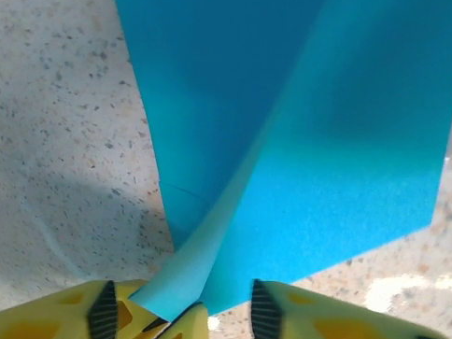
what's the in-plane offset to the teal sheet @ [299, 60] from the tool tip's line
Answer in a sentence.
Answer: To point right at the teal sheet, I need to shift 3.1 cm to the right and 5.3 cm up.
Compute the distance along the gripper's forward axis from the finger tips to the teal sheet. Answer in a sentence.
Answer: The approach-axis offset between the TCP and the teal sheet is 3.2 cm.
